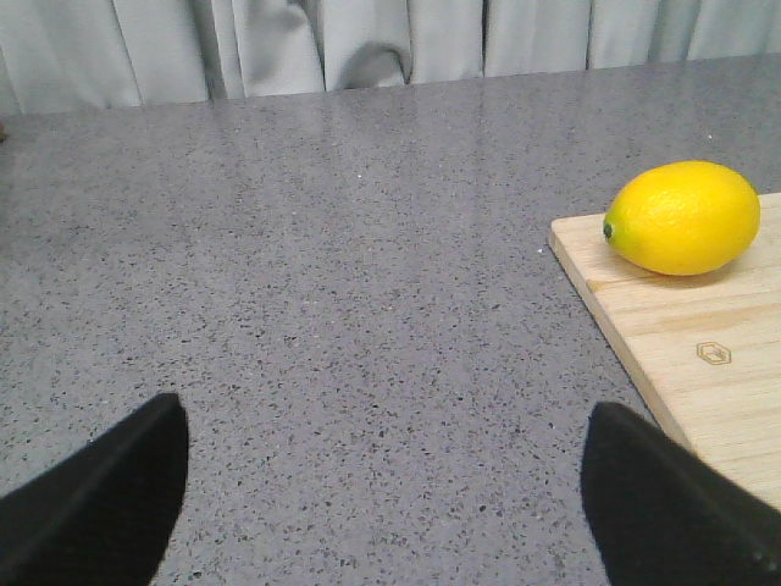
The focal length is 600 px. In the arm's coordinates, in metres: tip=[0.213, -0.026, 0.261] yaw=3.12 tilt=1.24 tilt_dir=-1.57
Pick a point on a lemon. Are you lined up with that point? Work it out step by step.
Lemon: at (683, 216)
Spot straight below the gripper: below the picture
Gap right in the picture ~ 0.154 m
Gap up in the picture ~ 0.199 m
Picture right, in the arm's axes = (cos(yaw), sin(yaw)) = (cos(3.12), sin(3.12)) = (-1.000, 0.022)
Picture up, in the arm's axes = (-sin(yaw), cos(yaw)) = (-0.022, -1.000)
Move = gap right * picture right + gap up * picture up = 0.154 * (-1.000, 0.022) + 0.199 * (-0.022, -1.000) = (-0.158, -0.196) m
New position = tip + move = (0.213, -0.026) + (-0.158, -0.196) = (0.055, -0.222) m
Length of the move = sqrt((-0.158)**2 + (-0.196)**2) = 0.252 m
Lined up (within 0.02 m)? 0.252 >= 0.02, so no
